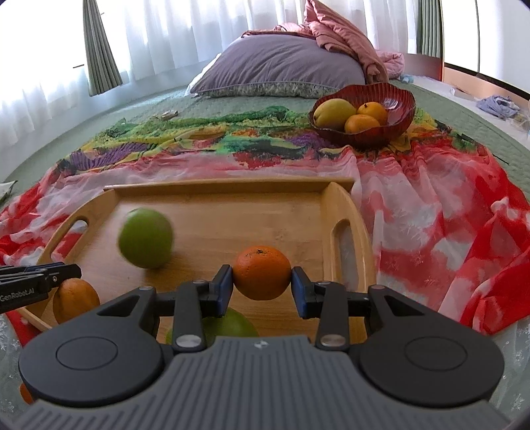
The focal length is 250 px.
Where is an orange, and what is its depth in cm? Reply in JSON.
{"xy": [260, 271], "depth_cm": 12.5}
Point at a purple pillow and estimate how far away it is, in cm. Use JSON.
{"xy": [262, 64], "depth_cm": 77.6}
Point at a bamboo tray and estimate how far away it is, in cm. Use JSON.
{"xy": [295, 215], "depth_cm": 27.3}
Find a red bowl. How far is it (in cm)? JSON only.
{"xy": [398, 102], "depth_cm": 40.3}
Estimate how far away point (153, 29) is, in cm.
120.3
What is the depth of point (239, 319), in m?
0.12
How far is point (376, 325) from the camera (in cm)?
6.8
